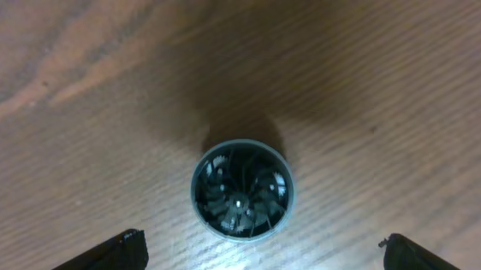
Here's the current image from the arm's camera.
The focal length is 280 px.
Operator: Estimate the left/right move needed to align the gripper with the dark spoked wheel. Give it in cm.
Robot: Left 0.9 centimetres.
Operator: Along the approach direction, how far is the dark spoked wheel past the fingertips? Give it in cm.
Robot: 4.2 centimetres.
